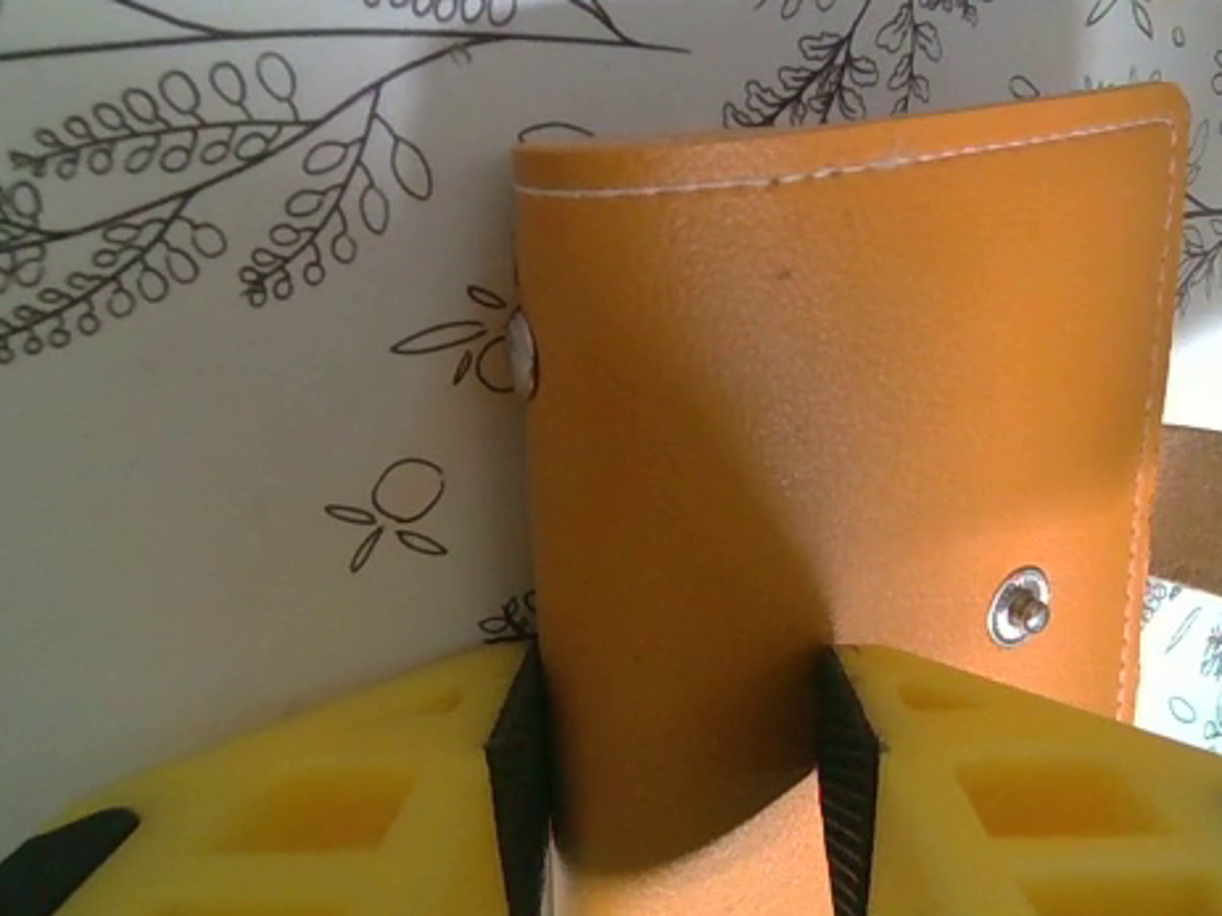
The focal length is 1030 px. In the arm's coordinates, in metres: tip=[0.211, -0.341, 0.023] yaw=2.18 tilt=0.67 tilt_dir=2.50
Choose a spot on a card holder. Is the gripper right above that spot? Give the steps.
Card holder: pixel (840, 368)
Spot straight below the gripper: (683, 692)
Error right in the picture ≈ 0.010 m
Error up in the picture ≈ 0.031 m
Picture right, in the arm's axes = (cos(yaw), sin(yaw)) = (cos(2.18), sin(2.18)) = (-0.572, 0.820)
Picture up, in the arm's axes = (-sin(yaw), cos(yaw)) = (-0.820, -0.572)
Move = error right * picture right + error up * picture up = 0.010 * (-0.572, 0.820) + 0.031 * (-0.820, -0.572) = (-0.031, -0.010) m
New position = tip + move = (0.211, -0.341) + (-0.031, -0.010) = (0.180, -0.351) m
Distance to move = sqrt((-0.031)^2 + (-0.010)^2) = 0.033 m
Lined up (within 0.02 m)? 0.033 >= 0.02, so no
